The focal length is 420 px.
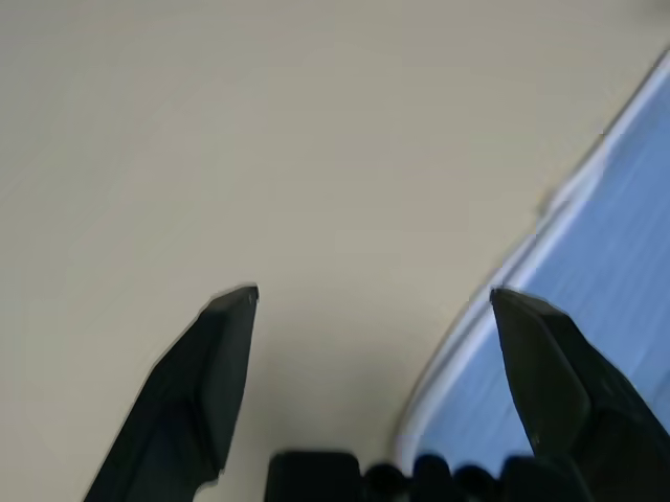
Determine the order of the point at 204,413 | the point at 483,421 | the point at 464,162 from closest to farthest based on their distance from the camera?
the point at 204,413 → the point at 483,421 → the point at 464,162

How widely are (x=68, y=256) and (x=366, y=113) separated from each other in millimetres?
229

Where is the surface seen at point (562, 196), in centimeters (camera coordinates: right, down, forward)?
(14.5, -3.7, 26.4)

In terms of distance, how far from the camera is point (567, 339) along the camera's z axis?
8.8 centimetres

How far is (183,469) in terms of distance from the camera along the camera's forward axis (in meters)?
0.08

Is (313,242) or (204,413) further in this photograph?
(313,242)

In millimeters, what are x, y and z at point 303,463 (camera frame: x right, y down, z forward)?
(-5, 32, 63)

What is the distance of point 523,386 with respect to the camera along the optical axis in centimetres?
9.9

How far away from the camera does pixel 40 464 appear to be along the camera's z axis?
0.728ft

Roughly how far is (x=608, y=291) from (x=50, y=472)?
1.052ft

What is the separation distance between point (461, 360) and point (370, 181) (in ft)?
0.43

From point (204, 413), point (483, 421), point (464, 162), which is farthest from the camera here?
point (464, 162)

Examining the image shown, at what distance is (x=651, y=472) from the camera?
65 mm

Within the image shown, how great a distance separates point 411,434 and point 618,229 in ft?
0.56

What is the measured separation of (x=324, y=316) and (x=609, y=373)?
0.18m

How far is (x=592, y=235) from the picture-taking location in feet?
0.81

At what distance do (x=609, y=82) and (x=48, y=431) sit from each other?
0.43 metres

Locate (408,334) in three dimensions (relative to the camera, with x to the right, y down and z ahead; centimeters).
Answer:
(4.2, 4.6, 23.8)

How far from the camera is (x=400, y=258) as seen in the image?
0.26m

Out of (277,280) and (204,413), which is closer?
(204,413)

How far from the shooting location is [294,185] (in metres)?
0.28

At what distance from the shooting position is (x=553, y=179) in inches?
10.68
